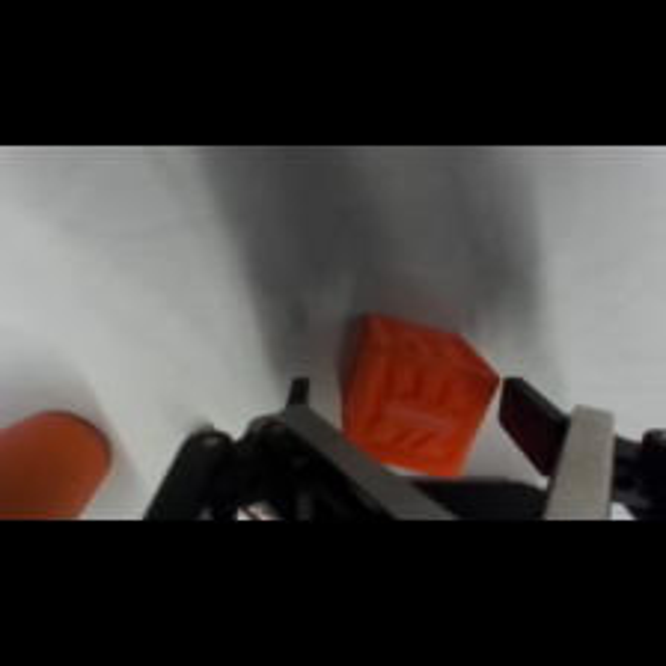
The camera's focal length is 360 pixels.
[request] Estimate the camera's range to the red cube near <417, 393>.
[reply] 14.9 cm
[request] Am I right that the spot at <31, 399> is closer to the camera than the spot at <108, 233>, or not? (yes/no)
[reply] no
[request] distance from camera to the spot at <153, 254>?
[reply] 18.5 cm
[request] From the camera, how far is the spot at <248, 251>?
[reply] 18.4 cm
[request] What's the depth of the spot at <399, 170> in this frame?
[reply] 17.2 cm
[request] Estimate the real-world distance between the red cube near <417, 393> and the spot at <108, 233>.
[reply] 17.1 cm
[request] Distance of the spot at <37, 263> from the lens?
[reply] 18.8 cm
[request] Where along the depth axis is the spot at <4, 298>, counting from the camera?
[reply] 19.4 cm
